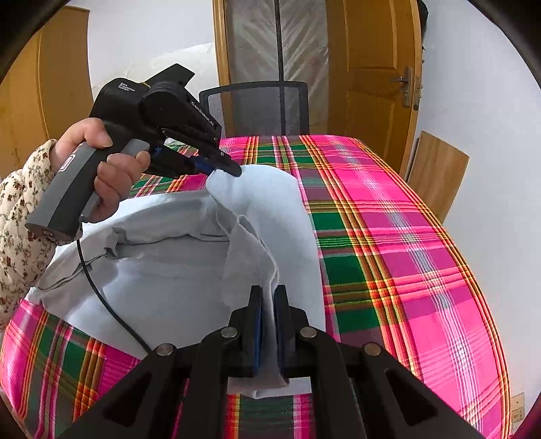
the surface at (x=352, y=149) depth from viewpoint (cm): 45.4
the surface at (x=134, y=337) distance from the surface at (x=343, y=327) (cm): 18.1
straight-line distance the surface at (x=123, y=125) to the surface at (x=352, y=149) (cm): 48.2
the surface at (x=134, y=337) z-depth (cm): 14.2
